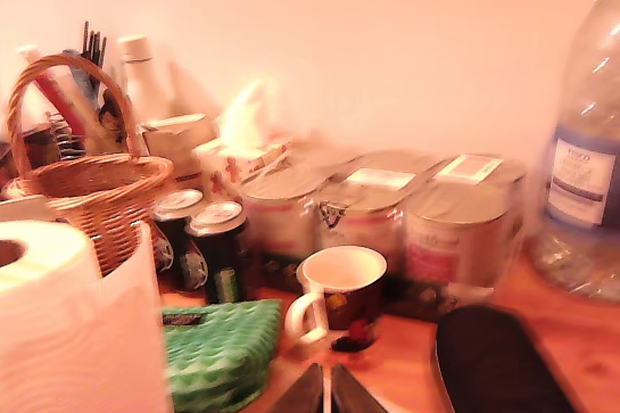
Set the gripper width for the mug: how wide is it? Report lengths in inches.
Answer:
3.0 inches.
